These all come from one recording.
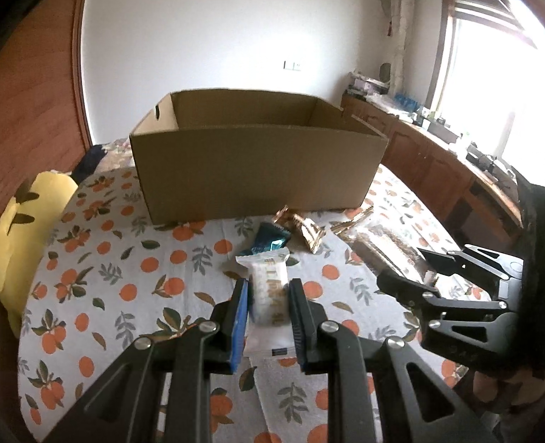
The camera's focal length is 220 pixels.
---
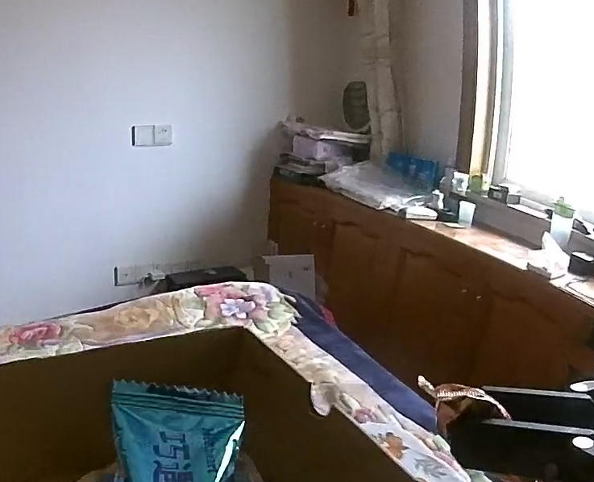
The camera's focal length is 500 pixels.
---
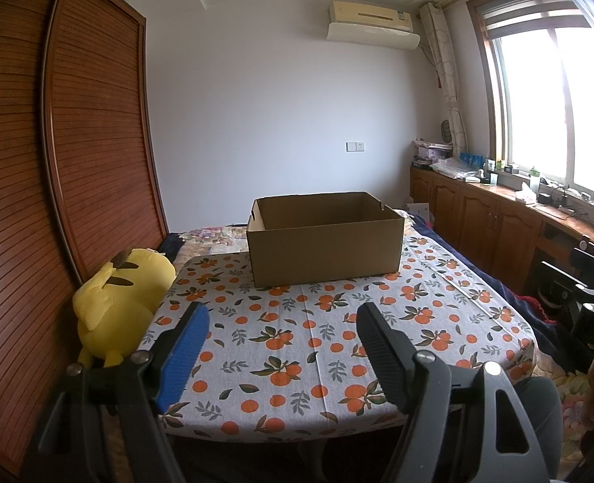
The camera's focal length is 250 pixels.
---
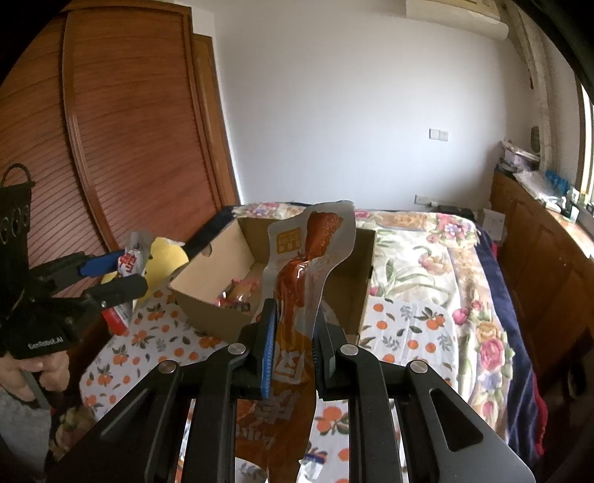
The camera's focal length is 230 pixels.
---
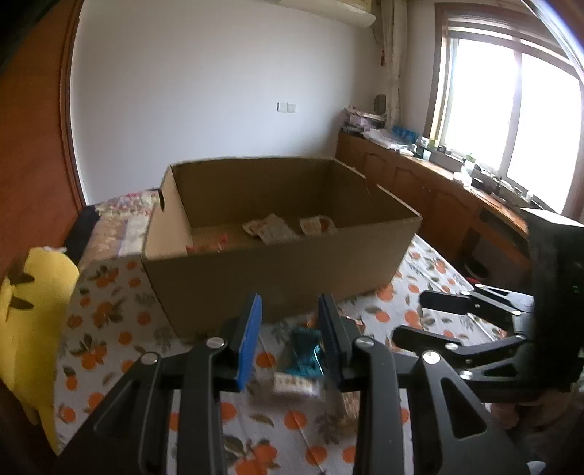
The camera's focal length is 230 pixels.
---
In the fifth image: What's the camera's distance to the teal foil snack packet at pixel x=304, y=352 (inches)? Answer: 8.3
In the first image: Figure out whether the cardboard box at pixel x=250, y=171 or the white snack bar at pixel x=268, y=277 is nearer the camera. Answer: white snack bar
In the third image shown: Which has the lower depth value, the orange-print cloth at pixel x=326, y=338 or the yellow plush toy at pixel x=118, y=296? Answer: orange-print cloth
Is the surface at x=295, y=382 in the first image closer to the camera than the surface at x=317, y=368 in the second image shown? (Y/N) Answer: Y
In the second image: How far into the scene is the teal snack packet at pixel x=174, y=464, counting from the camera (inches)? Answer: 4.3
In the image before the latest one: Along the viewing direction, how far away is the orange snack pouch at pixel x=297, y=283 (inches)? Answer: 4.7
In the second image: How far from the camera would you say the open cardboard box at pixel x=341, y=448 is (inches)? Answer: 13.0
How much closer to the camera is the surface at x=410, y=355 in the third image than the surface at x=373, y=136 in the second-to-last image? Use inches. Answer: 61.1
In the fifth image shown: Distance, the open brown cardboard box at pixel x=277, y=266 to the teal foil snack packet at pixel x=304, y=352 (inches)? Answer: 3.9
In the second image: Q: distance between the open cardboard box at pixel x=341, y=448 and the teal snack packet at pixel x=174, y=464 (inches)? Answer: 9.7
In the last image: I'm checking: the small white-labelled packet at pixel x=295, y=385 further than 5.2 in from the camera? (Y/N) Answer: Y
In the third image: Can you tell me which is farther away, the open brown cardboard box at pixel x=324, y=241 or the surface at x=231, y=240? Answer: surface at x=231, y=240
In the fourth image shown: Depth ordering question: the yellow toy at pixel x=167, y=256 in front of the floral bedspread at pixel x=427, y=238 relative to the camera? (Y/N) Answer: Y
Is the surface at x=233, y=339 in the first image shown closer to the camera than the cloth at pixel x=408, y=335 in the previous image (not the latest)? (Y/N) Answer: Y
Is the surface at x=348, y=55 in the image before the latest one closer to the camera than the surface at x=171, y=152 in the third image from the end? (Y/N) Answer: Y
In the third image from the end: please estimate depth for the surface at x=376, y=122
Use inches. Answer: 81.0
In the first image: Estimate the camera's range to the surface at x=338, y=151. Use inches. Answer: 9.3
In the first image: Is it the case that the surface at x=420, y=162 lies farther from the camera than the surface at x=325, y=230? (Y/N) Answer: Y
